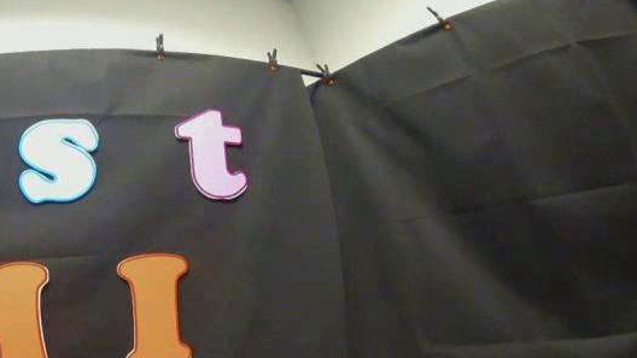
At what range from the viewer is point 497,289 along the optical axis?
90.0 cm

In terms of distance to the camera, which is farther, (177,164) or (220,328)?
(177,164)

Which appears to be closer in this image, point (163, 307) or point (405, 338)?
point (163, 307)

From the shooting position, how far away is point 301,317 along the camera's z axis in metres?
1.003

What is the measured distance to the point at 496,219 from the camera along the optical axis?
960 millimetres

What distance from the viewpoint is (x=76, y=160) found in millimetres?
853

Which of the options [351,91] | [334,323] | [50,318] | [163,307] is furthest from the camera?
[351,91]

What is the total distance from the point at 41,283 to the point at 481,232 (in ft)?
3.533

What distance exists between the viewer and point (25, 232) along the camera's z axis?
2.307 ft

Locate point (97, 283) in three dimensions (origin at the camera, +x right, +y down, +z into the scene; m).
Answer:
(-0.486, 0.255, 0.744)

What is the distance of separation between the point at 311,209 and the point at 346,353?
0.494 m

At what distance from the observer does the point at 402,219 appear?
3.660ft

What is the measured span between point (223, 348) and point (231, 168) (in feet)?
1.840

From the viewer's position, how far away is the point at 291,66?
1476 millimetres

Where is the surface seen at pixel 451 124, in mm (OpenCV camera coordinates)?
(392, -198, 1096)

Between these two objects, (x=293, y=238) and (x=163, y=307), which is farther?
(x=293, y=238)

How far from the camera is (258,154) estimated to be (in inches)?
46.09

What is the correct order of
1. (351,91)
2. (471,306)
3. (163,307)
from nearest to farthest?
(163,307)
(471,306)
(351,91)

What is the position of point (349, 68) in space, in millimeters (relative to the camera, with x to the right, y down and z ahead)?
(141, -467, 1411)

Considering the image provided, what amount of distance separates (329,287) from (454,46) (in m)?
0.947

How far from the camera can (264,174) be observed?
115.0 centimetres

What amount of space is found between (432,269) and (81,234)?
2.916ft

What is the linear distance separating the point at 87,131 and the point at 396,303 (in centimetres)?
97.4
